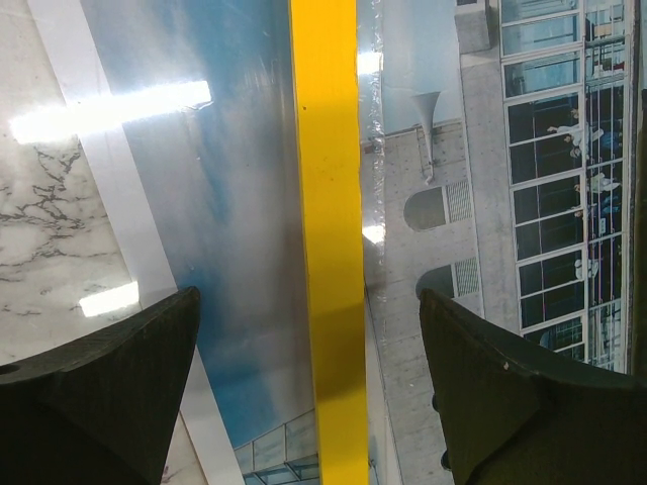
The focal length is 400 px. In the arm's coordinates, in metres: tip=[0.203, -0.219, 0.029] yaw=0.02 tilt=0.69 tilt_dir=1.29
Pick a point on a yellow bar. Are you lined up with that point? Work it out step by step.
Yellow bar: pixel (325, 24)
Spot straight below the gripper: (308, 297)
Error right in the picture ~ 0.005 m
Error up in the picture ~ 0.092 m
Picture right, in the arm's axes = (cos(yaw), sin(yaw)) = (cos(0.02), sin(0.02)) = (1.000, 0.020)
Picture up, in the arm's axes = (-sin(yaw), cos(yaw)) = (-0.020, 1.000)
Move = error right * picture right + error up * picture up = 0.005 * (1.000, 0.020) + 0.092 * (-0.020, 1.000) = (0.003, 0.092) m
Goal = tip + move = (0.203, -0.219) + (0.003, 0.092) = (0.206, -0.127) m
Distance to move = sqrt(0.003**2 + 0.092**2) = 0.092 m
Lined up (within 0.02 m)? 0.092 >= 0.02, so no
